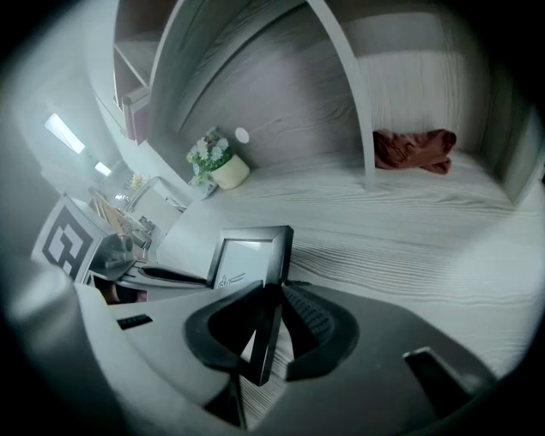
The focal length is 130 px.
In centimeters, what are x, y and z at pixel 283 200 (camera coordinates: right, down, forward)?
(2.1, -3.3, 24.1)

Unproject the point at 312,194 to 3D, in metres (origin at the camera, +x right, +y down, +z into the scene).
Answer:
(0.069, -0.040, 0.212)

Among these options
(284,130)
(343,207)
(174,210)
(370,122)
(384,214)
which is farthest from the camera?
(174,210)

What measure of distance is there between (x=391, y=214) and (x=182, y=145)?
71.0 centimetres

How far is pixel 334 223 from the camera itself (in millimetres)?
159

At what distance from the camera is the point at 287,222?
0.663 ft

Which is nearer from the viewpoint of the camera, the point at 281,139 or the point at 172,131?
the point at 281,139

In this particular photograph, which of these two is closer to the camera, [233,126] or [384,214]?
[384,214]

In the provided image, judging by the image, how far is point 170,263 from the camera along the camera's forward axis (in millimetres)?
330

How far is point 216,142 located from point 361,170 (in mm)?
387

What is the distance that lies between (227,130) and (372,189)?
40.3 cm

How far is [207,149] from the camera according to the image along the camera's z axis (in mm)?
295

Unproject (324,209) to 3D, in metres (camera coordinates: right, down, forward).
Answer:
(0.076, -0.012, 0.180)

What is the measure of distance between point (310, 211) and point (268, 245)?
94 millimetres

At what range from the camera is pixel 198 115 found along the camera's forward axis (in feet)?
1.049

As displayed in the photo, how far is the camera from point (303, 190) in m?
0.231

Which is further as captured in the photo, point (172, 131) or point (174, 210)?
point (174, 210)

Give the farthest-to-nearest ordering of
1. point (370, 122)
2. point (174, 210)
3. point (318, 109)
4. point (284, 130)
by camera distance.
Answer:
point (174, 210)
point (284, 130)
point (318, 109)
point (370, 122)

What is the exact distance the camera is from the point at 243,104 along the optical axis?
24.9 centimetres

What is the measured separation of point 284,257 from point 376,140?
0.745 ft

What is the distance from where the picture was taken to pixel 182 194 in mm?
1439

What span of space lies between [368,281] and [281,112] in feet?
1.086

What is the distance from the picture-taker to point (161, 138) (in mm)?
386
